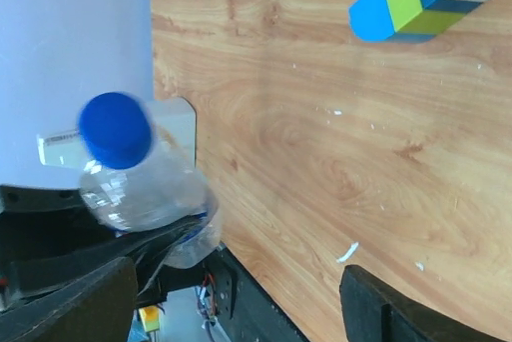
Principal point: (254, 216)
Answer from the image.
**What is the position of the bottle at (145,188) relative to the gripper's fingertip point, as x, y, z in metres with camera axes x right, y down, z forward?**
(-0.050, -0.032, 0.070)

